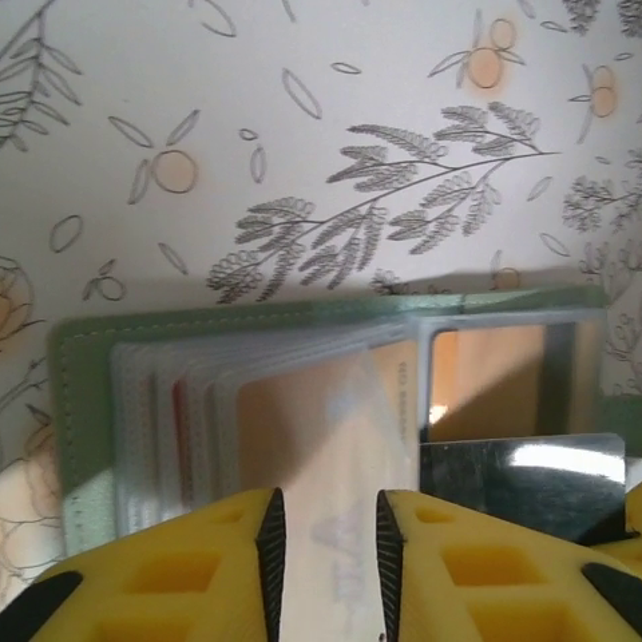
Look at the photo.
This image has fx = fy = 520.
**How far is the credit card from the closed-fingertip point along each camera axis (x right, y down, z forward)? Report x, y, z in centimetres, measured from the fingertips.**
4.9, 0.4, 4.1

